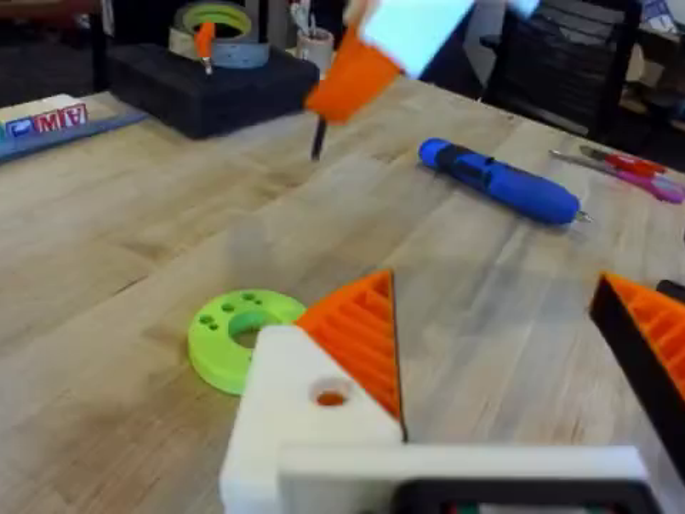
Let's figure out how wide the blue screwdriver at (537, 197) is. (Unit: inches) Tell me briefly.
For the blue screwdriver at (537, 197), the width is 1.7 in.

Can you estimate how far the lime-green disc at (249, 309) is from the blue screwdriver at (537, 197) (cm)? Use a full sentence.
Measured in 3D, the distance from the blue screwdriver at (537, 197) to the lime-green disc at (249, 309) is 36.7 cm.

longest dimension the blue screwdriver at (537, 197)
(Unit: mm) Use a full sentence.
Measured end to end, the blue screwdriver at (537, 197) is approximately 229 mm.

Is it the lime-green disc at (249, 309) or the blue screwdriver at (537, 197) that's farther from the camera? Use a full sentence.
Comparing the lime-green disc at (249, 309) with the blue screwdriver at (537, 197), the object at greater depth is the blue screwdriver.

